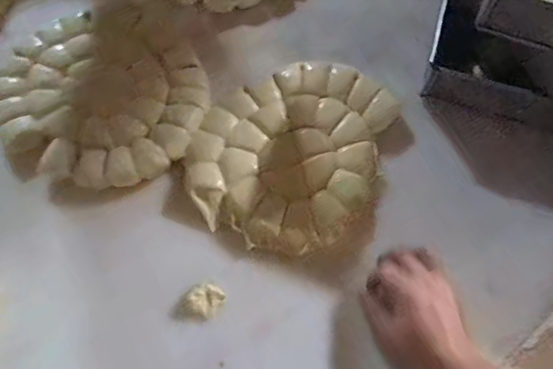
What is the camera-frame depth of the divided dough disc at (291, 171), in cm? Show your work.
Edges: (183, 159), (379, 159)
True size across the line of sight ≈ 23.4 cm
Size in pixels = 379 − 183 = 196 px
Focal length ≈ 460 px
Distance from the camera = focal length × true size / size in pixels = 460 × 23.4 / 196 = 54.9 cm
